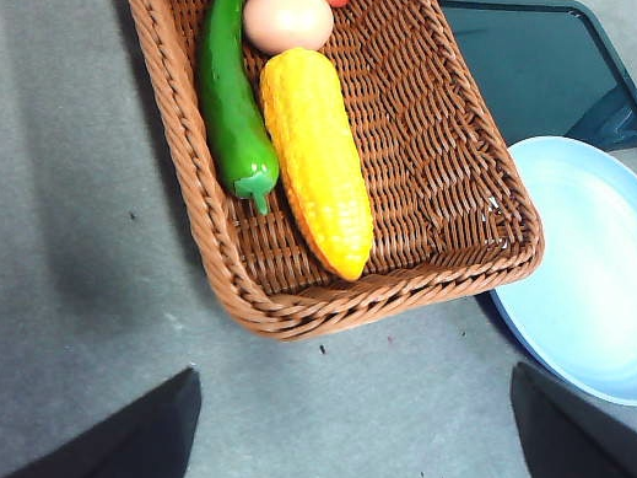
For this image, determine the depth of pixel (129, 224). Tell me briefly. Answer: 31.3 cm, roughly.
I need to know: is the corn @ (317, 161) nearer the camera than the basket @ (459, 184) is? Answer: Yes
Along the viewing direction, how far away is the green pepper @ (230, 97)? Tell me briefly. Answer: Looks like 31.4 cm.
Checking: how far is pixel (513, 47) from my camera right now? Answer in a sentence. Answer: I'd estimate 49.4 cm.
